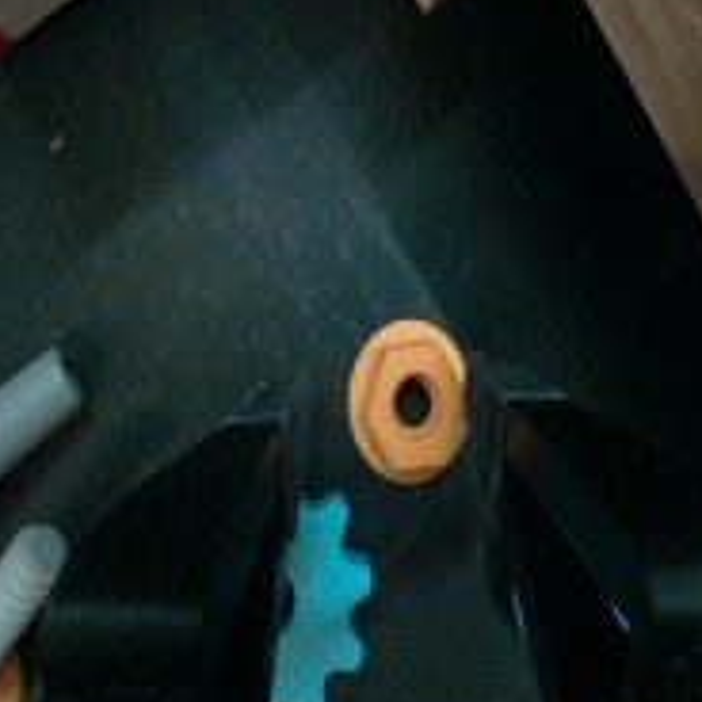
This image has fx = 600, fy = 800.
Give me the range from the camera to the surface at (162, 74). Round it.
About 5 inches
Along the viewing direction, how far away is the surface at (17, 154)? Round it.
About 5 inches
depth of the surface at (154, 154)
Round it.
About 5 inches
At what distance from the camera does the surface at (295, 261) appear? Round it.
About 5 inches
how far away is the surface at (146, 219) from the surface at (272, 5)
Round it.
About 2 inches
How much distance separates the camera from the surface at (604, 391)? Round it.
About 5 inches
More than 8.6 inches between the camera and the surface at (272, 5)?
Nope
